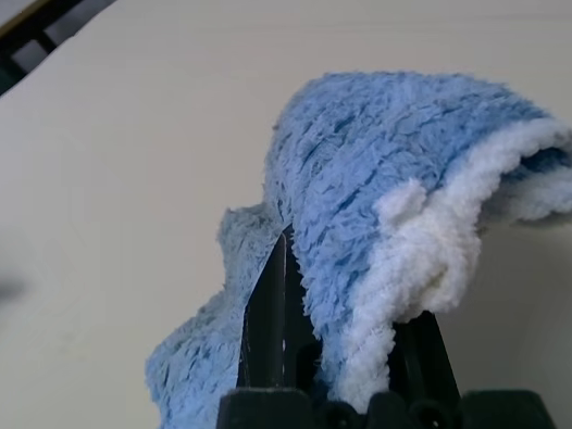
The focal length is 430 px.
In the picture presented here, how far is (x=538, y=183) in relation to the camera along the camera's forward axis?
95 millimetres

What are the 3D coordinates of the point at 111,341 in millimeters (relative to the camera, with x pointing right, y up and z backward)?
(-117, -85, -290)

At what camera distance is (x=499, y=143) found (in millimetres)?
83

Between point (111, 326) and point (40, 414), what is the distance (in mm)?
65

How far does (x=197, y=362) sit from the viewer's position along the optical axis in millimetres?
112

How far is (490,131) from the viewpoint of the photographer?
0.278 ft

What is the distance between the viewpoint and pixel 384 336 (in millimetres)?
73

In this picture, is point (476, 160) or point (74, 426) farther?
point (74, 426)

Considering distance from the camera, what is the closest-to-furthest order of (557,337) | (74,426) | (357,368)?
(357,368)
(557,337)
(74,426)

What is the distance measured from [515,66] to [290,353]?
291 mm

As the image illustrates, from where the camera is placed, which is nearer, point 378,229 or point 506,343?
point 378,229

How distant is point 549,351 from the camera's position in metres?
0.177

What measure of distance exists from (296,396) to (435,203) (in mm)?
44

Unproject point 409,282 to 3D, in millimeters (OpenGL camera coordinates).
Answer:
(22, -12, -75)

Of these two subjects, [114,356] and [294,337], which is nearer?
[294,337]

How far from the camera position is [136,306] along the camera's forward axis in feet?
0.985

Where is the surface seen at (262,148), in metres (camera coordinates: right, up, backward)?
(-0.019, 0.055, -0.351)

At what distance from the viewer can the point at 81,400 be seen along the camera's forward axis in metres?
0.270

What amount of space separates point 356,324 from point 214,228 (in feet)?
0.822

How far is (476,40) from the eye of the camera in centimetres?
32.1

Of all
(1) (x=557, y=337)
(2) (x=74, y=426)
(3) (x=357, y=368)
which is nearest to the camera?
(3) (x=357, y=368)
